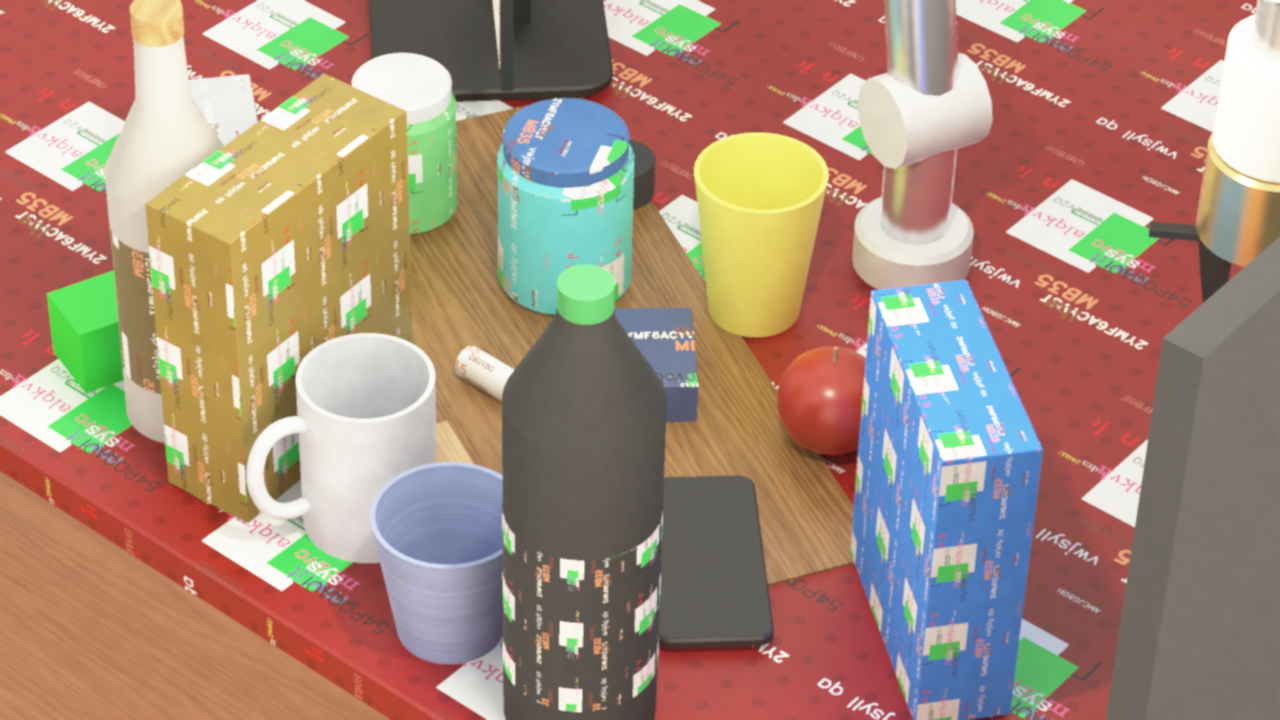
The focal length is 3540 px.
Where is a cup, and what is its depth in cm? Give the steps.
Pixel: (431, 536)
Opposite edges: (435, 463), (437, 662)
Apparent size = sqrt((437 - 435)^2 + (662 - 463)^2) = 199 px
True size ≈ 11.5 cm
Depth = focal length * true size / apparent size = 3540 * 11.5 / 199 = 204.6 cm
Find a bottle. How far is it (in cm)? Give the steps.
Pixel: (582, 515)
Opposite edges: (502, 492), (663, 492)
Apparent size = 663 - 502 = 161 px
True size ≈ 8.7 cm
Depth = focal length * true size / apparent size = 3540 * 8.7 / 161 = 191.3 cm
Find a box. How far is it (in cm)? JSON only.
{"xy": [944, 500], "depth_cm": 191.4}
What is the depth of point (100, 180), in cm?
241.1
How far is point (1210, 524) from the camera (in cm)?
156.5
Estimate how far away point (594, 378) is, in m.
1.845
